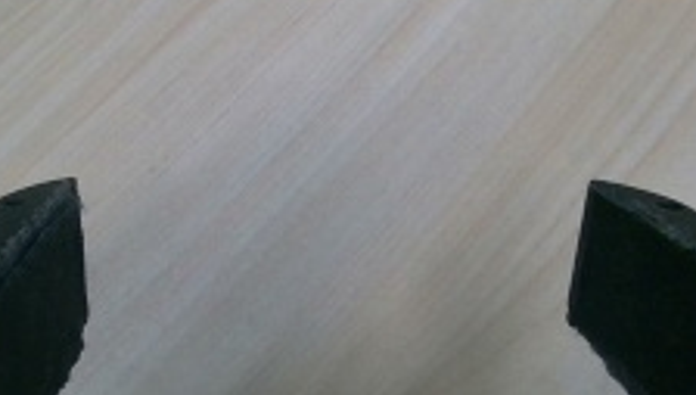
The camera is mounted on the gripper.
**Question:** How much farther away does the spot at pixel (256,290) sit than the spot at pixel (57,284)? Round it.
**Answer:** roughly 7cm

**Question:** How much farther away does the spot at pixel (532,79) sit than the spot at pixel (666,244)? Round it.
**Answer:** roughly 9cm

**Question:** How much farther away does the spot at pixel (290,160) sit than the spot at pixel (663,241)? Round it.
**Answer:** roughly 8cm

**Question:** Depth reading at the spot at pixel (262,343)? Round it.
**Answer:** roughly 14cm

